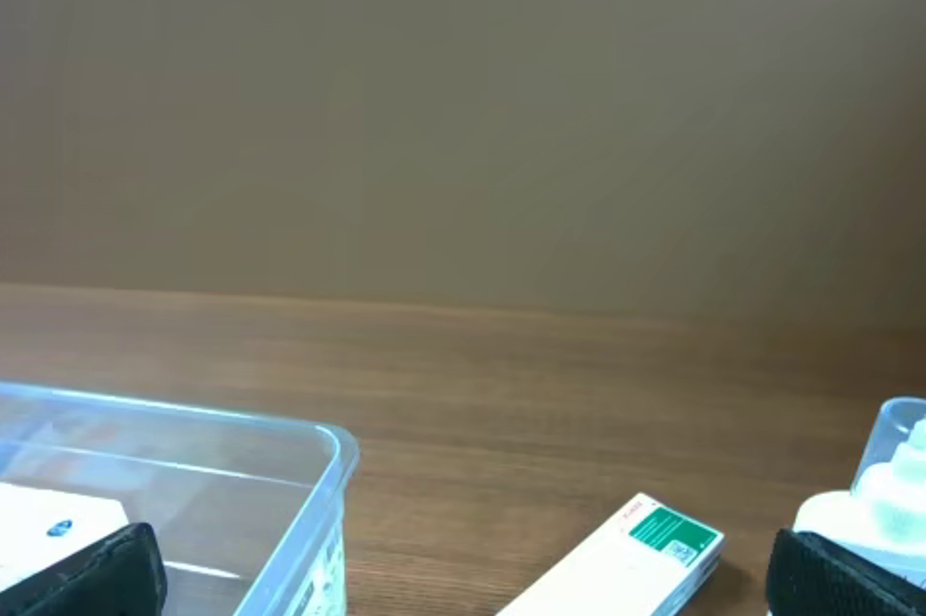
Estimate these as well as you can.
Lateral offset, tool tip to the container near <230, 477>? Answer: Left 4.8in.
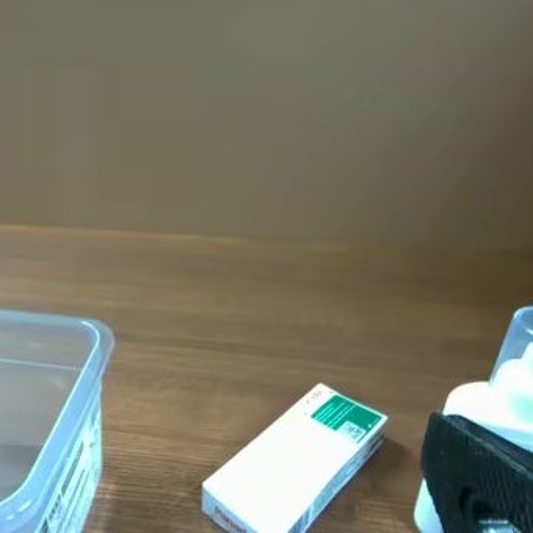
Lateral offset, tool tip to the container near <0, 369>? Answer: Left 4.6in.
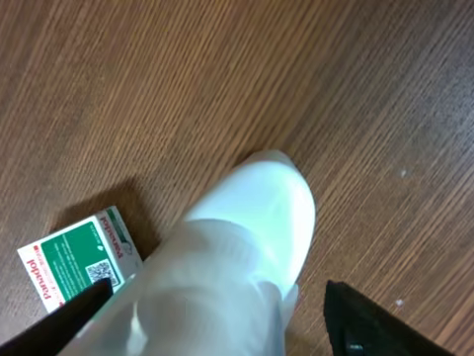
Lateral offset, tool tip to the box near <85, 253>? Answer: Left 2.8in.
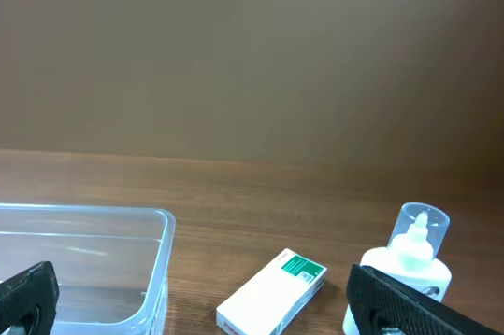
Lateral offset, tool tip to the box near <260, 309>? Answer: Right 1.8in.
